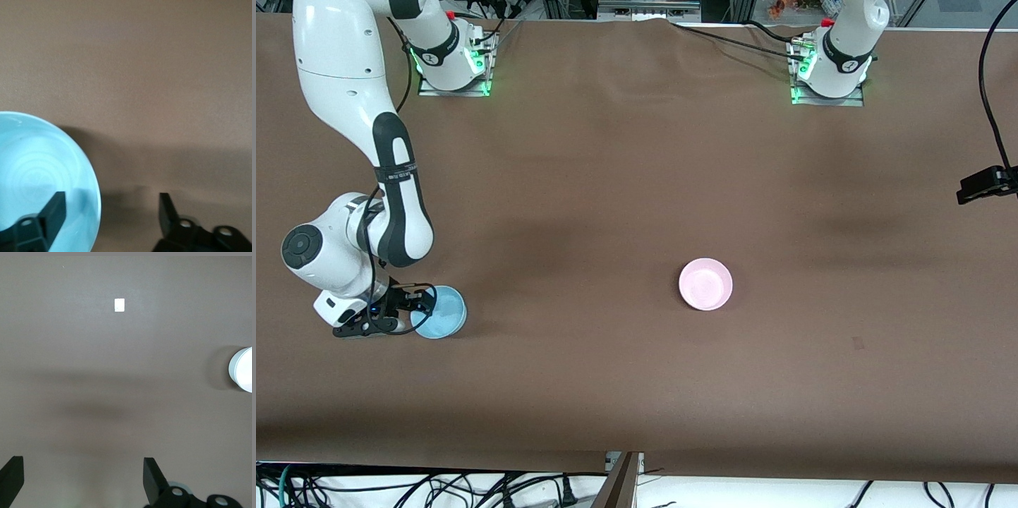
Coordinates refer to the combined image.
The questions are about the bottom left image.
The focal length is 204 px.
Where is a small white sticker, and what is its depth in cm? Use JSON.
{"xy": [119, 305], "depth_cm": 49.4}
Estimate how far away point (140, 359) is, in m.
0.528
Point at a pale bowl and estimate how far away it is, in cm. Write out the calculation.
Pixel: (249, 369)
Opposite edges: (245, 348), (245, 391)
Size in the image = 391 - 348 = 43 px
True size ≈ 10.8 cm
Distance = focal length · true size / size in the image = 204 · 10.8 / 43 = 51.2 cm
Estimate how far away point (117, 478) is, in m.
0.627
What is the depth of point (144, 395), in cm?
55.4
